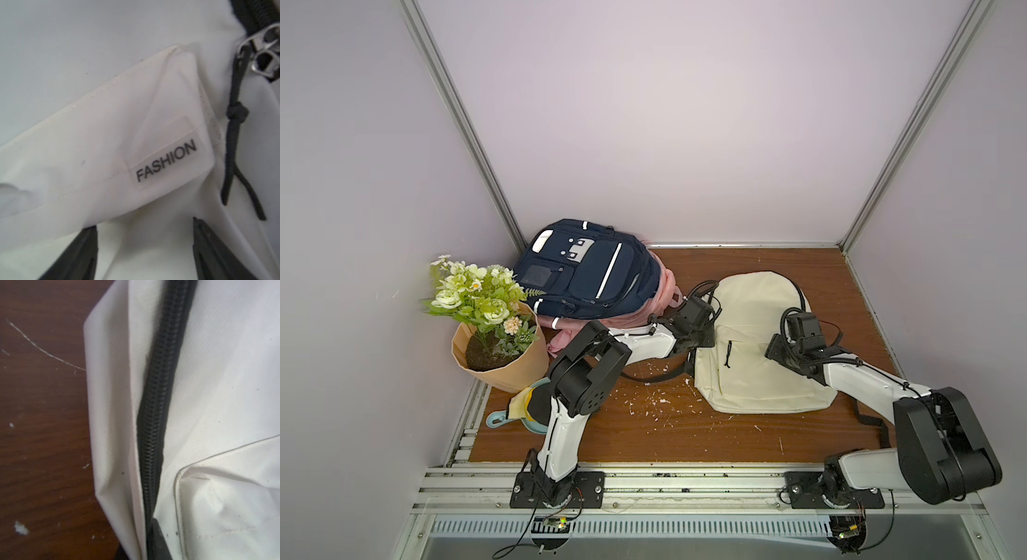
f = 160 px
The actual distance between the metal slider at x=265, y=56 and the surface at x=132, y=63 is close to 7.6 cm.
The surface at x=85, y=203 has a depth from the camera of 10.3 cm.
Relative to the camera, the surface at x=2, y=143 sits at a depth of 10.9 cm.
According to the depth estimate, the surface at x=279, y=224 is 9.8 cm from the camera.
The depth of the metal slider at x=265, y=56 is 8.9 cm.
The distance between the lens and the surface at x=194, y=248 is 9.6 cm.
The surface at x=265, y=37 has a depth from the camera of 8.8 cm.
